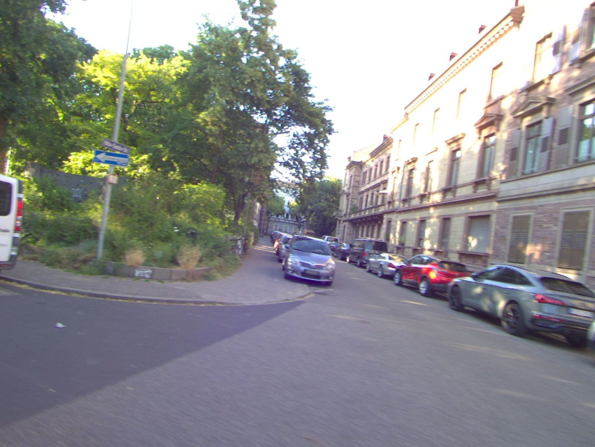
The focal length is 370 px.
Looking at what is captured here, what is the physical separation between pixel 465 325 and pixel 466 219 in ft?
42.7

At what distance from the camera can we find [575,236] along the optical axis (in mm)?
13338

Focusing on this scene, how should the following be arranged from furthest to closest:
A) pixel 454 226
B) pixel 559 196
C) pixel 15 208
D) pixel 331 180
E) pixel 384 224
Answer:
pixel 331 180, pixel 384 224, pixel 454 226, pixel 559 196, pixel 15 208

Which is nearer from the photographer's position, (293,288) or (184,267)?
(184,267)

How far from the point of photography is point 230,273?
1156 centimetres

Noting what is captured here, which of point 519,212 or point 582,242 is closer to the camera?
point 582,242

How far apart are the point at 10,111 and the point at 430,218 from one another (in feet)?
75.3

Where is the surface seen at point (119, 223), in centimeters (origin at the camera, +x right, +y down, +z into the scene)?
(-552, 0, 1129)

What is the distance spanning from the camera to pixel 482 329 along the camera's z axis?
28.4 feet

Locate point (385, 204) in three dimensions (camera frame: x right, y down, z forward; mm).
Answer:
(8518, -1783, 35768)

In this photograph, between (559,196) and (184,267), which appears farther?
(559,196)

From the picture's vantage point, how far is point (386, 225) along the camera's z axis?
33921 millimetres

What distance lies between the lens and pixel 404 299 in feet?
40.0

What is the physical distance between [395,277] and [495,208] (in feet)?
20.1

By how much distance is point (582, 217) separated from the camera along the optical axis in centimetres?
1316

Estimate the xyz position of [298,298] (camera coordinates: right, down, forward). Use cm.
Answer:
(3, 193, 973)

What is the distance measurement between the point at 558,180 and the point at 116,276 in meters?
15.9

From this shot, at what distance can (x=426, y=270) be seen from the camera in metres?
14.3

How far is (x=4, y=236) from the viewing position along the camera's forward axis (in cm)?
645

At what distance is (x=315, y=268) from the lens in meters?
12.8

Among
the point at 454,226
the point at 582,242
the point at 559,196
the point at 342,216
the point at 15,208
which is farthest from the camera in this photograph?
the point at 342,216

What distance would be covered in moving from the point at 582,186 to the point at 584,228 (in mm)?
1432

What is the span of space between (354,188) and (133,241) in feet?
142
